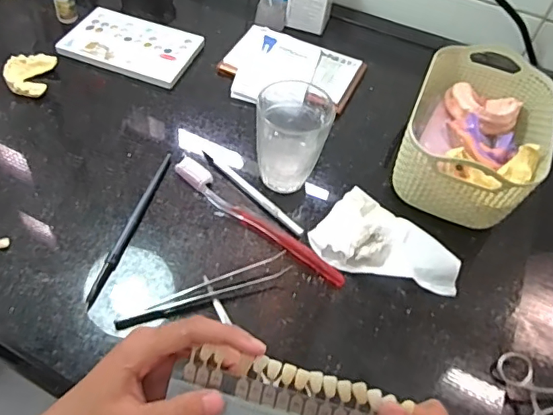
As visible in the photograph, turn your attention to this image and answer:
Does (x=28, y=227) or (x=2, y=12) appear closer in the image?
(x=28, y=227)

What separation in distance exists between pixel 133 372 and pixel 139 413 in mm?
24

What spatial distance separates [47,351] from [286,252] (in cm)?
20.6

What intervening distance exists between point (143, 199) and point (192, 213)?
0.05 m

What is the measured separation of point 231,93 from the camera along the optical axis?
557mm

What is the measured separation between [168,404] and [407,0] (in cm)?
61.5

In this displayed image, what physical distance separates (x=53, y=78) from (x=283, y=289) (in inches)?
13.97

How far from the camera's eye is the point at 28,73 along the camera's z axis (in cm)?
53.8

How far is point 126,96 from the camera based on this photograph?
54.2 cm

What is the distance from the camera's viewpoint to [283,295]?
43.1cm

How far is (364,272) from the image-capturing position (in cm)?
44.4

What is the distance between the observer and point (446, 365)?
0.41 metres

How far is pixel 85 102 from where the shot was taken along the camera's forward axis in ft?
1.74

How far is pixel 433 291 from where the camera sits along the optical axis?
0.45 meters

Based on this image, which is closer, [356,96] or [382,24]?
[356,96]

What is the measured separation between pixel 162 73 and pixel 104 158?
0.431 ft

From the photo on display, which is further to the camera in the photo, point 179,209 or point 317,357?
point 179,209

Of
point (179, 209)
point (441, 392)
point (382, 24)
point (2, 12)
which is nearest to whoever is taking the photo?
point (441, 392)

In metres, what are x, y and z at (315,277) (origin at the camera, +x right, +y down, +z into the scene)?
(0.032, 0.058, 0.441)

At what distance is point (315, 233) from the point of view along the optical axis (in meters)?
0.46

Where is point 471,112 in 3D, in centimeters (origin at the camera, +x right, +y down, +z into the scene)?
(18.5, -9.3, 50.0)

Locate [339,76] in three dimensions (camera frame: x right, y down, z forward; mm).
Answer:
(72, -152, 587)

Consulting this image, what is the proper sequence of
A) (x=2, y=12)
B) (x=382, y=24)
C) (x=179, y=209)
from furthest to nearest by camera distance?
1. (x=382, y=24)
2. (x=2, y=12)
3. (x=179, y=209)
